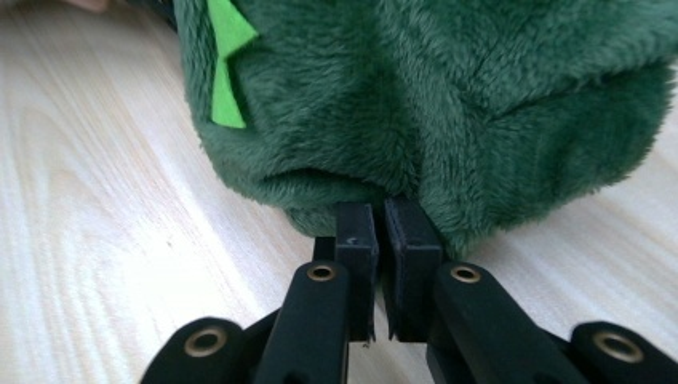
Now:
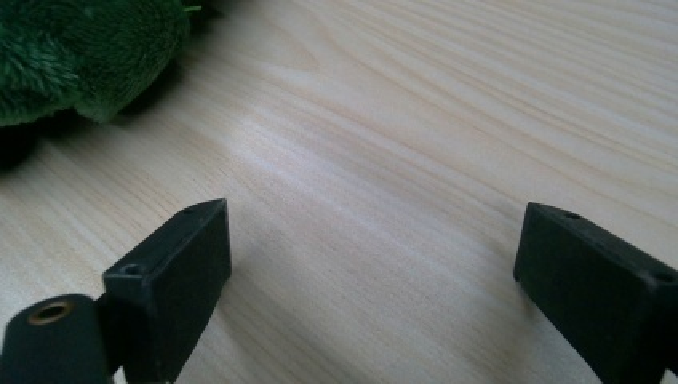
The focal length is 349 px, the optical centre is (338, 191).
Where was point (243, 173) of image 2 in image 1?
[546, 291]
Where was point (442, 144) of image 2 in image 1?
out of view
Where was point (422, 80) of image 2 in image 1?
out of view
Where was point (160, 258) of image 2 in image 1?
on the gripper
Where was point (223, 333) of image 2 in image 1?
out of view
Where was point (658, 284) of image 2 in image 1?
on the gripper
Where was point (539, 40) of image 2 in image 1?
out of view
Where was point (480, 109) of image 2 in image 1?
out of view
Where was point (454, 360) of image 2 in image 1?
out of view
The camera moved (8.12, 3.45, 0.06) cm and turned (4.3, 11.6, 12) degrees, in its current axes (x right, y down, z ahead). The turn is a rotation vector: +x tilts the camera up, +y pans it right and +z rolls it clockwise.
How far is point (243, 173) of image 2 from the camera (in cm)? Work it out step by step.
In image 1: (546, 291)
Lens distortion: small
Corrected for the turn = (546, 291) rotated by (-4.3, -11.6, -12) degrees = (480, 273)
Shift in x = 480 - 243 = 237 px
Pixels from centre = 480 - 338 = 142 px
Depth = (focal length * move right - pixels from centre * move ahead) / shift = (349 * 8.12 - 142 * 0.06) / 237 = (2833.88 - 8.52) / 237 = 2825.36 / 237 = 11.9 cm
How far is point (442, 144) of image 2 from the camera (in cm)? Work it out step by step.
In image 1: out of view, so can't triangulate
Depth: about 12.4 cm
